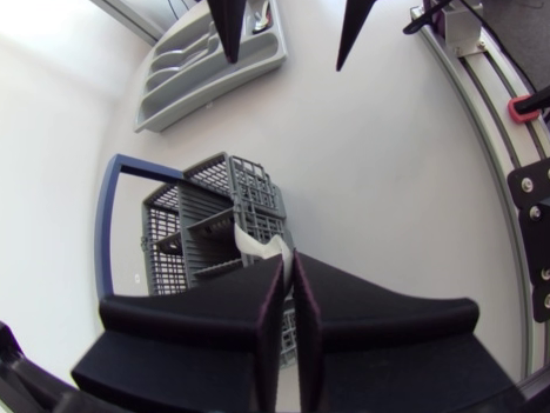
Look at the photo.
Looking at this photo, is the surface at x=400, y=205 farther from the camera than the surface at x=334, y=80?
No.
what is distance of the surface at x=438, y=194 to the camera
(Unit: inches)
10.2 in.
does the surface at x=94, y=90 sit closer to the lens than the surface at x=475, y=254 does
No.
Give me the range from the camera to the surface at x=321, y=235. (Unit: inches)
12.6 in.
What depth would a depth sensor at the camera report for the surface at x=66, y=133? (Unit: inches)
24.2 in.
